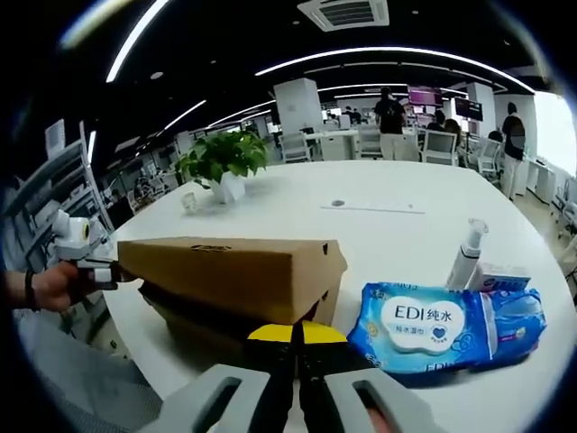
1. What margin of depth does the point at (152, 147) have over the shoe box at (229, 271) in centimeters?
approximately 406.1 centimeters
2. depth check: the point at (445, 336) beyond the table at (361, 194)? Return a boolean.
false
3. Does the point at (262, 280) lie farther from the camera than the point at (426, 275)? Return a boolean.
false
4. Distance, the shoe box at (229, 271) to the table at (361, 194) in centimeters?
approximately 55.6 centimeters
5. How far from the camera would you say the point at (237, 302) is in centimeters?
approximately 9.9 centimeters
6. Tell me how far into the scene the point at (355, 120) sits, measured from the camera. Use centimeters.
approximately 491.8 centimeters
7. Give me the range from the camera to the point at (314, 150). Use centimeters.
approximately 328.2 centimeters
